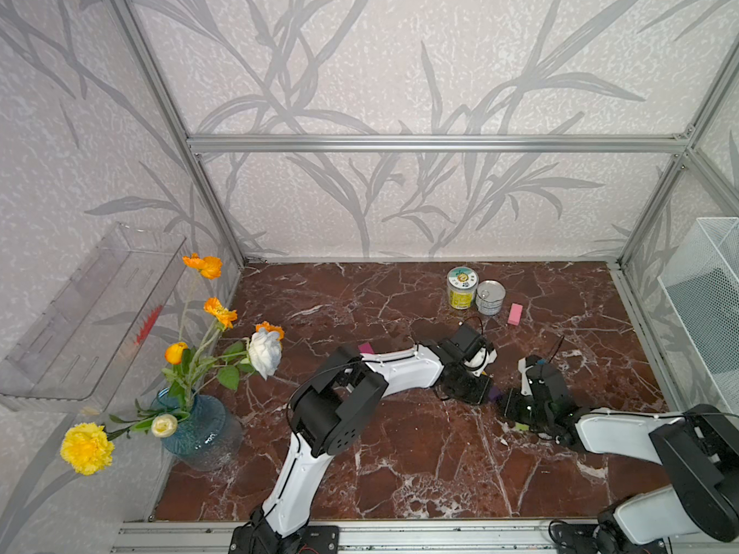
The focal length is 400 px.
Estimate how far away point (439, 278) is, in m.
1.192
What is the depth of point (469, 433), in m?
0.895
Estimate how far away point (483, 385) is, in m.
0.848
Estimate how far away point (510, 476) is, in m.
0.837
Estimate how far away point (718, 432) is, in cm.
47.8
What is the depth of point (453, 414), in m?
0.922
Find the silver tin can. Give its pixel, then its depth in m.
(490, 293), 1.079 m
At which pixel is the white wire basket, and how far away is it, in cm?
(716, 283), 93.4 cm
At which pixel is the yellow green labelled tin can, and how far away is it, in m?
(461, 280), 1.069 m
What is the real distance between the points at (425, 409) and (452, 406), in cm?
6.4
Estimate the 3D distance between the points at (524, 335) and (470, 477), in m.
0.396
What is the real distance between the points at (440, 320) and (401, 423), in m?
0.305
